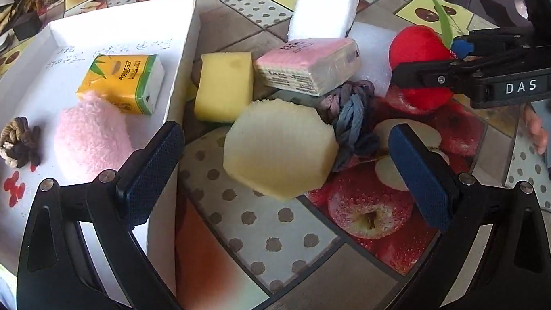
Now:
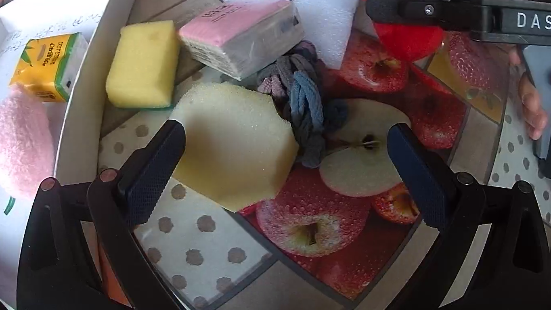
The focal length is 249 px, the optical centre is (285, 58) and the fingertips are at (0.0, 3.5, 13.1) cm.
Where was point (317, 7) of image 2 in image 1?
[367, 46]
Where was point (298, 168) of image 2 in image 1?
[360, 169]
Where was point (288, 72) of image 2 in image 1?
[348, 93]
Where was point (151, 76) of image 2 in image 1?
[234, 97]
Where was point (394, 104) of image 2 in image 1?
[427, 123]
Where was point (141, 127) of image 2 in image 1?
[222, 139]
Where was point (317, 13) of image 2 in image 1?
[367, 51]
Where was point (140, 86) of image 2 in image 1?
[225, 104]
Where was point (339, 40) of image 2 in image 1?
[385, 73]
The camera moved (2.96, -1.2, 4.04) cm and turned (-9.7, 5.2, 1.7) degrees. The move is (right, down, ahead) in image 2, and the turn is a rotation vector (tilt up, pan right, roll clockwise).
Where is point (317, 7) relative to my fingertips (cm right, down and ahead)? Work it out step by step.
Same point in image 1: (367, 46)
Lens distortion: too large to triangulate
Depth ≈ 18.8 cm
Right of the camera = (x - centre x) * depth / focal length = (317 - 285) * 18.8 / 249 = 2.4 cm
Down from the camera = (y - centre y) * depth / focal length = (7 - 58) * 18.8 / 249 = -3.9 cm
Offset = (right, down, depth) - fingertips = (2.4, -3.9, 18.8) - (0.0, 3.5, 13.1) = (2.4, -7.4, 5.7) cm
Would closing now pinch that exact spot? no
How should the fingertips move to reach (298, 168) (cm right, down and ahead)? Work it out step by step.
Same point in image 1: (360, 169)
Lens distortion: too large to triangulate
Depth ≈ 12.3 cm
Right of the camera ≈ 0.7 cm
Down from the camera ≈ 5.8 cm
Offset = (right, down, depth) - fingertips = (0.7, 5.8, 12.3) - (0.0, 3.5, 13.1) = (0.7, 2.3, -0.8) cm
Would closing now pinch that exact spot? no
